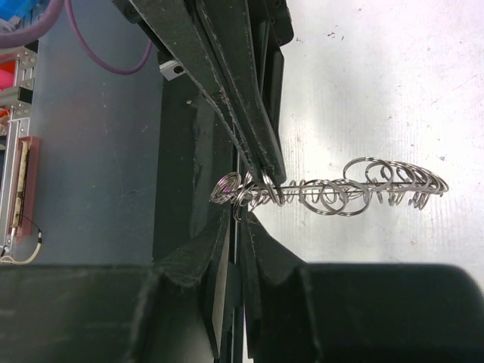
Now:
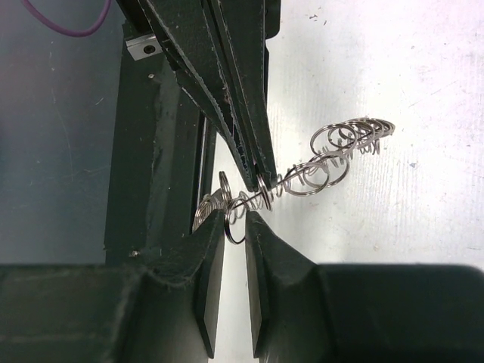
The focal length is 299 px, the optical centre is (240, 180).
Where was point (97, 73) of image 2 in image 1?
[142, 105]
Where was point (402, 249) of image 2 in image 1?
[441, 242]
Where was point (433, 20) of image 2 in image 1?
[446, 23]
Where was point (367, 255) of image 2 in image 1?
[405, 250]
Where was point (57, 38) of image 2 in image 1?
[108, 80]
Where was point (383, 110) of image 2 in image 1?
[406, 110]
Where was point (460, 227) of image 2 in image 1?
out of view
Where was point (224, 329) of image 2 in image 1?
hidden
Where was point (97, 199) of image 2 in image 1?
[145, 215]
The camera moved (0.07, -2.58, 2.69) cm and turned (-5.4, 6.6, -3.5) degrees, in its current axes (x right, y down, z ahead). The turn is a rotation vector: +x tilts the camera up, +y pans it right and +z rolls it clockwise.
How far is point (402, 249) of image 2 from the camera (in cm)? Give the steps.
Match in image 1: (441, 242)
Lens distortion: small
With the camera's turn undone = (441, 242) rotated by (5.4, -6.6, 3.5) degrees = (389, 220)
Disparity in y = 220 - 249 = -29 px
Pixels from centre = 220 - 180 = 40 px
Depth = (focal length · move down - pixels from centre · move ahead) / disparity = (299 · (-2.58) - 40 · 2.69) / (-29) = (-771.42 - 107.6) / (-29) = -879.02 / (-29) = 30.3 cm
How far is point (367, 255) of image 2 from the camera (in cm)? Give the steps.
Match in image 1: (405, 250)
Lens distortion: small
With the camera's turn undone = (405, 250) rotated by (5.4, -6.6, 3.5) degrees = (357, 226)
Disparity in y = 226 - 255 = -29 px
Pixels from centre = 226 - 180 = 46 px
Depth = (focal length · move down - pixels from centre · move ahead) / disparity = (299 · (-2.58) - 46 · 2.69) / (-29) = (-771.42 - 123.74) / (-29) = -895.16 / (-29) = 30.9 cm
